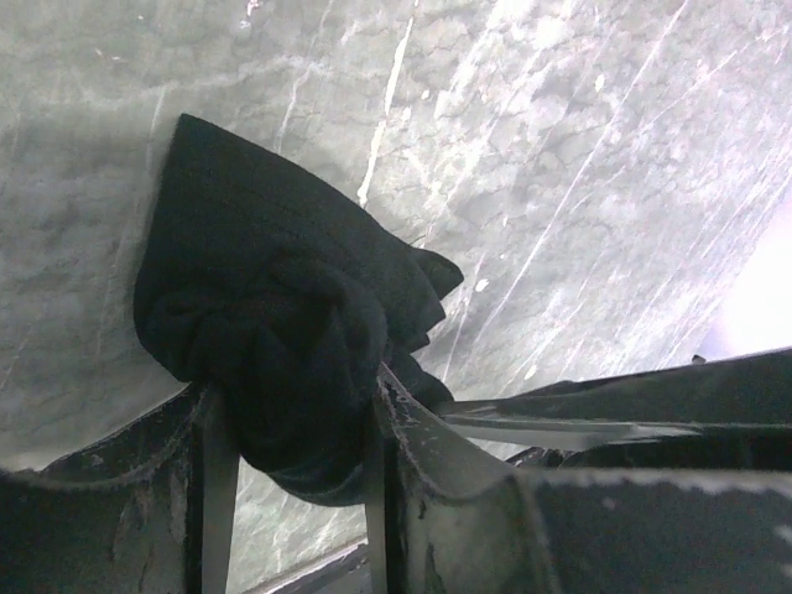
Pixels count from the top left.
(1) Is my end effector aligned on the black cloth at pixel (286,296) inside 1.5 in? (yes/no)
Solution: yes
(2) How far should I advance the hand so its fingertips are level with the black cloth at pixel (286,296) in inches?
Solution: 0.2
